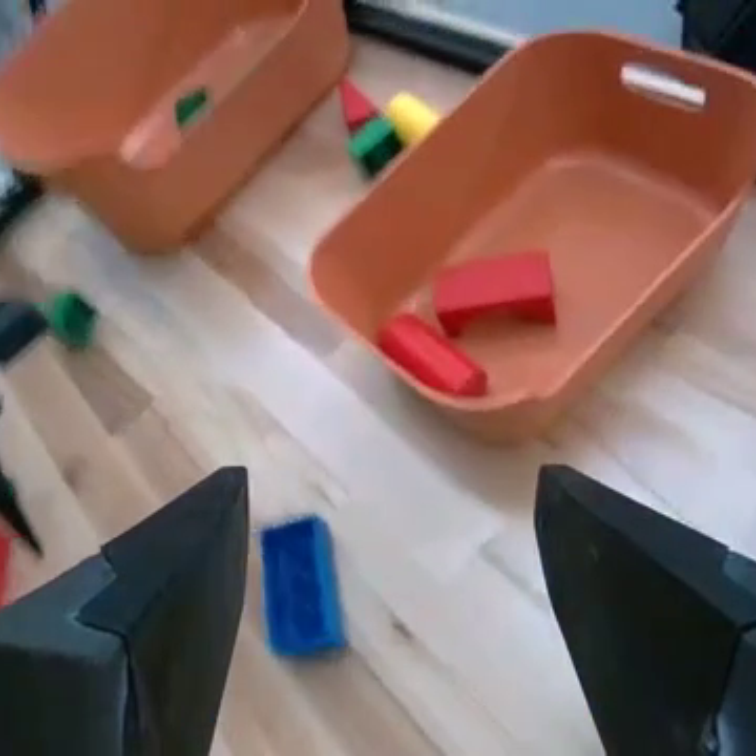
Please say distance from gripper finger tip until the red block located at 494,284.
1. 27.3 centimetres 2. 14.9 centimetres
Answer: 1
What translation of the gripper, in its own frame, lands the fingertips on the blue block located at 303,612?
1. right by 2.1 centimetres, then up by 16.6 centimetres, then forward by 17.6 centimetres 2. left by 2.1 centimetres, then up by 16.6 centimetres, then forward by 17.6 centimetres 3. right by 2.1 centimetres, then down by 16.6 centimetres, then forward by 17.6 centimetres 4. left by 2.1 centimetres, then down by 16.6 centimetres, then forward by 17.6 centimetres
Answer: 4
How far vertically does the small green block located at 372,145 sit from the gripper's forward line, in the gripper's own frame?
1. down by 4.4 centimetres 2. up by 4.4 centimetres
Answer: 2
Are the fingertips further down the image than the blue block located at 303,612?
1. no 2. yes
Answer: 1
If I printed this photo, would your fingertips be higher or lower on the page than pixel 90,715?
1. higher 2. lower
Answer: 1
